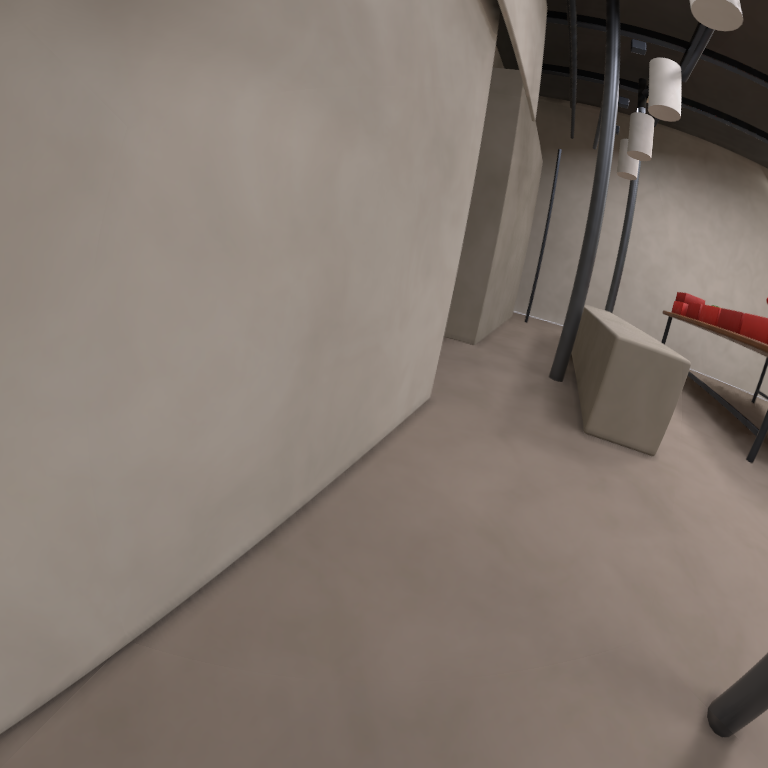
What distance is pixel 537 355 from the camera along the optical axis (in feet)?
11.19

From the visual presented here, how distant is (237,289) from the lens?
567mm

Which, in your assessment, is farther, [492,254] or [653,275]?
[653,275]

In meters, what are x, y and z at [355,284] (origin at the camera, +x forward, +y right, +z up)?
(0.904, -0.070, 0.243)

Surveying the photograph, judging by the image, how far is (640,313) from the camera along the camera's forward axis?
18.444 feet

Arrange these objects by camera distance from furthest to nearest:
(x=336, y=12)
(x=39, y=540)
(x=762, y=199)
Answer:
(x=762, y=199) → (x=336, y=12) → (x=39, y=540)

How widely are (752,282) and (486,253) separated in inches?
237.42

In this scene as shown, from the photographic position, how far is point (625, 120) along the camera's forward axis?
15.427ft

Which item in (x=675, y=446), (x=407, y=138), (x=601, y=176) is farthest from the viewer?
(x=601, y=176)

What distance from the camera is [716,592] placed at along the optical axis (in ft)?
2.48

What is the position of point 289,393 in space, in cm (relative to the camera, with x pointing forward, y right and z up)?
(79.3, -20.2, -2.0)

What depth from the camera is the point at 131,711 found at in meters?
0.36

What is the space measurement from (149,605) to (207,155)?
76.1 cm

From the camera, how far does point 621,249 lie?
13.103 feet

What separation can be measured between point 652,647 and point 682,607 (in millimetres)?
227

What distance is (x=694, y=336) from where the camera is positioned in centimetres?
522.0

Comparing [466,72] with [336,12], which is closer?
[336,12]

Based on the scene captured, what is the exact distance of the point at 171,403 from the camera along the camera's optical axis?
509 millimetres

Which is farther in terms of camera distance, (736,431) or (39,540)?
(736,431)

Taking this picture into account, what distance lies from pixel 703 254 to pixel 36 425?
7888 mm

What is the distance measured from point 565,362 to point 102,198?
2.87 metres

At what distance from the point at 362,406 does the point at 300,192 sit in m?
0.70

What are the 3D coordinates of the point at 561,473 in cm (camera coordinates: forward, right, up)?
(140.0, 72.1, -36.4)
